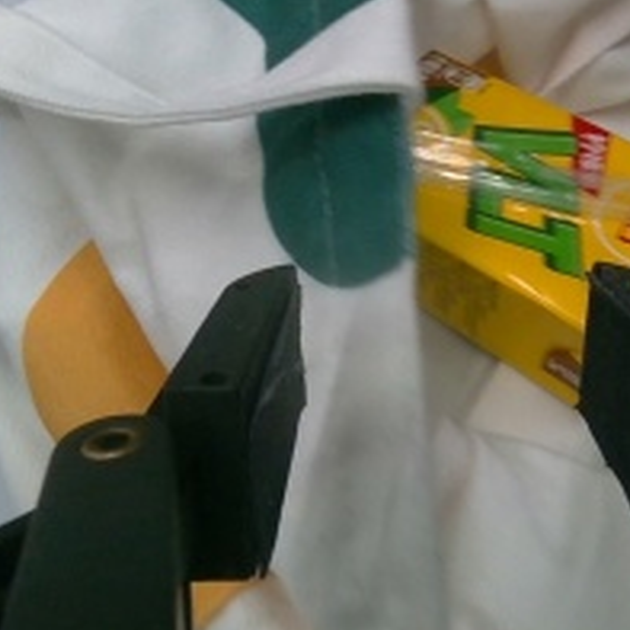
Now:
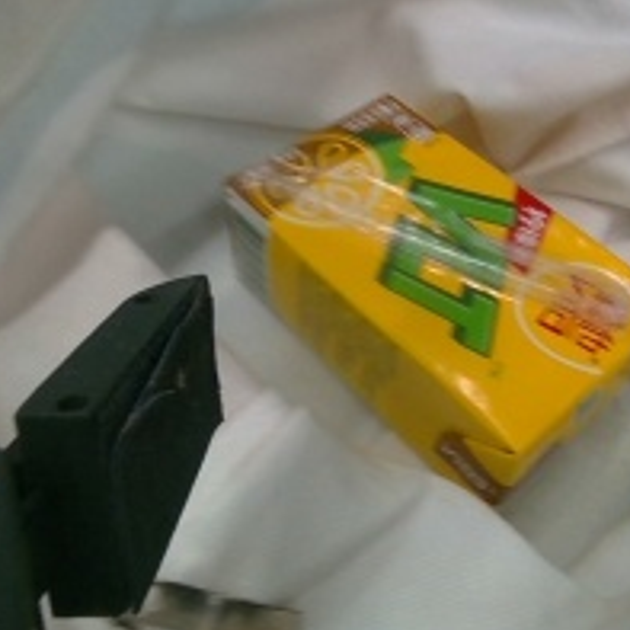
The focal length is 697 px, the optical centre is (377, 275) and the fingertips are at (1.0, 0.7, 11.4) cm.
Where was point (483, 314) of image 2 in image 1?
[567, 240]
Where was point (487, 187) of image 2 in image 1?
[545, 121]
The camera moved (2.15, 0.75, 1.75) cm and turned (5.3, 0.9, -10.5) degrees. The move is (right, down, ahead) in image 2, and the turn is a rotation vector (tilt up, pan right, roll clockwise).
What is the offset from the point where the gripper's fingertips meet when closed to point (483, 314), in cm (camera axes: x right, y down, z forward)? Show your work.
Match in image 1: (567, 240)
Lens distortion: small
Corrected for the turn = (567, 240) rotated by (-5.3, -0.9, 10.5) degrees = (553, 338)
Disparity in x = 553 − 483 = 70 px
Pixels from centre = 553 − 377 = 176 px
Depth = (focal length × move right − pixels from centre × move ahead) / disparity = (697 × 2.15 − 176 × 1.75) / 70 = (1498.55 − 308) / 70 = 1190.55 / 70 = 17.0 cm
Right of the camera = (x − centre x) × depth / focal length = (483 − 377) × 17.0 / 697 = 2.6 cm
Down from the camera = (y − centre y) × depth / focal length = (314 − 275) × 17.0 / 697 = 1.0 cm
From the fingertips = (right, down, depth) − fingertips = (2.6, 1.0, 17.0) − (1.0, 0.7, 11.4) = (1.6, 0.3, 5.6) cm
Is that point where the fingertips would close? no
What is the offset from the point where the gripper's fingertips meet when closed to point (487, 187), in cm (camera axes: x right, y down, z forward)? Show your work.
Match in image 1: (545, 121)
Lens distortion: small
Corrected for the turn = (545, 121) rotated by (-5.3, -0.9, 10.5) degrees = (550, 219)
Disparity in x = 550 − 487 = 63 px
Pixels from centre = 550 − 377 = 173 px
Depth = (focal length × move right − pixels from centre × move ahead) / disparity = (697 × 2.15 − 173 × 1.75) / 63 = (1498.55 − 302.75) / 63 = 1195.8 / 63 = 19.0 cm
Right of the camera = (x − centre x) × depth / focal length = (487 − 377) × 19.0 / 697 = 3.0 cm
Down from the camera = (y − centre y) × depth / focal length = (187 − 275) × 19.0 / 697 = -2.4 cm
From the fingertips = (right, down, depth) − fingertips = (3.0, -2.4, 19.0) − (1.0, 0.7, 11.4) = (2.0, -3.1, 7.6) cm
Is that point where the fingertips would close? no
